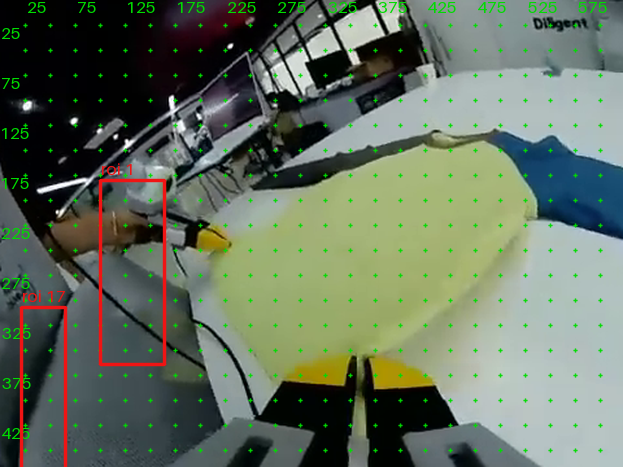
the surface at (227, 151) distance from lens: 72.5 cm
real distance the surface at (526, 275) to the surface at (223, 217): 62.1 cm
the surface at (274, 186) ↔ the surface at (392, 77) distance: 211.5 cm
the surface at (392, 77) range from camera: 210.5 cm
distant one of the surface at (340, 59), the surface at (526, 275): the surface at (340, 59)
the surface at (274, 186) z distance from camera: 63.3 cm
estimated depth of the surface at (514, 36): 144.8 cm
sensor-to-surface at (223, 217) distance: 64.8 cm
